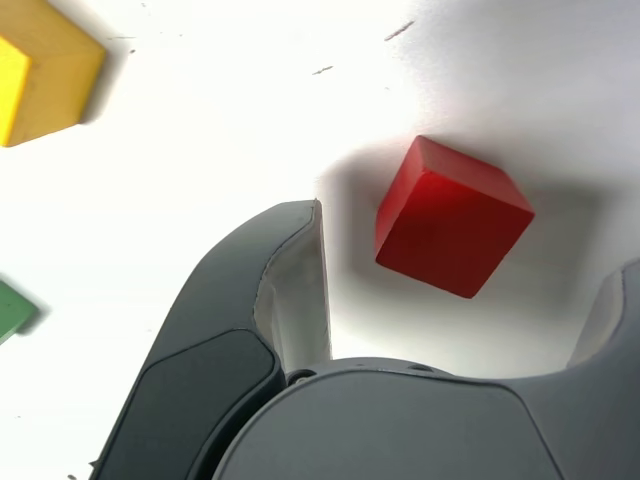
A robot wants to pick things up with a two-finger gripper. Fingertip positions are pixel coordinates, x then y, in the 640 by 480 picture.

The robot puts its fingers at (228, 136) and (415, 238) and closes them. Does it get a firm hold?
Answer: No

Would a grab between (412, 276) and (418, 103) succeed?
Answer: Yes

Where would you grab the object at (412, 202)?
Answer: [[348, 138], [544, 238]]

